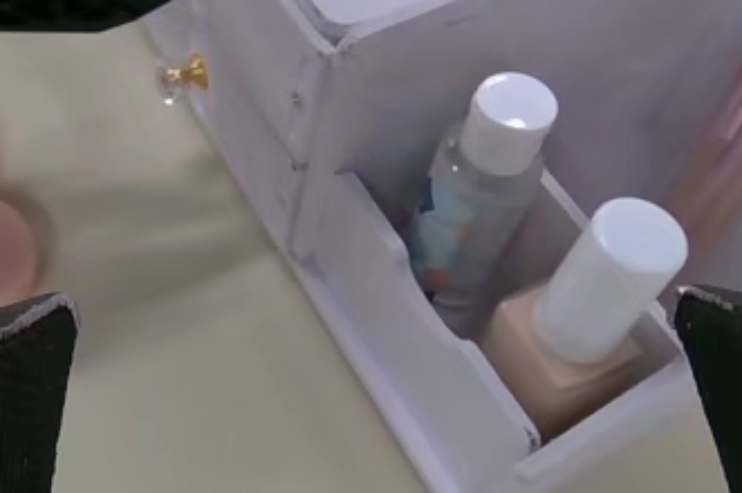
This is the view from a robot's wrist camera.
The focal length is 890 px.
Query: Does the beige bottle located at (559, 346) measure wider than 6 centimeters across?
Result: no
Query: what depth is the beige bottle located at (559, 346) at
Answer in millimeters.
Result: 237 millimeters, roughly.
